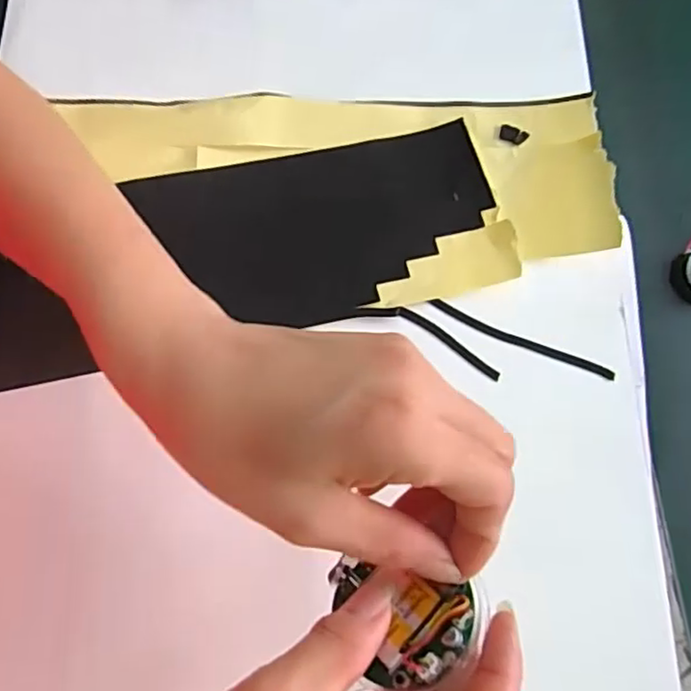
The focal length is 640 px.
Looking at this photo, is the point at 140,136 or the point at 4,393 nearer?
the point at 4,393

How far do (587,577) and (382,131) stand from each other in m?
0.278

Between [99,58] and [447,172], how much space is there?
25.6 centimetres

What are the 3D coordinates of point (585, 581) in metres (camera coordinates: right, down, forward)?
(0.126, 0.124, 0.344)

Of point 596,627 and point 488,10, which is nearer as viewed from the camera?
point 596,627

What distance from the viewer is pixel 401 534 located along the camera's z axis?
21.8cm

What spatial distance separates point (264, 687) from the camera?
195 mm

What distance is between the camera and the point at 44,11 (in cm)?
41.8

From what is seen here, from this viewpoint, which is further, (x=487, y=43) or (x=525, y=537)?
(x=487, y=43)

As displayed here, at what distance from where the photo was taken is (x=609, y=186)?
377 millimetres

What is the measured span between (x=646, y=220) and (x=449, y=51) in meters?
0.285

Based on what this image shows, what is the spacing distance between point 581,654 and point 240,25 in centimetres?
44.0

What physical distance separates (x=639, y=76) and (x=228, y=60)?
343 mm

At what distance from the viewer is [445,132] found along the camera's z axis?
393 mm

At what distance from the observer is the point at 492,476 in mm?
208

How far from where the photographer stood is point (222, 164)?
14.79 inches

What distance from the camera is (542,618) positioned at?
34.4cm

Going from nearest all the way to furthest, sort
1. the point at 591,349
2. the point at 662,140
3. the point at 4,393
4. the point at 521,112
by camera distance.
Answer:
the point at 4,393, the point at 591,349, the point at 521,112, the point at 662,140

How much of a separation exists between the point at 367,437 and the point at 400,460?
12 mm

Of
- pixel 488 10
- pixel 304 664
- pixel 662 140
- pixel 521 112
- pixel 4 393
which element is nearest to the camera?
pixel 304 664

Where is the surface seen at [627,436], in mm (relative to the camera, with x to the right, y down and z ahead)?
(149, 48, 348)

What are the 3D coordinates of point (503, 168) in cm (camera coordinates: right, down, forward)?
(9.6, -10.7, 39.3)

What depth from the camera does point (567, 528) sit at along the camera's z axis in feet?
1.156
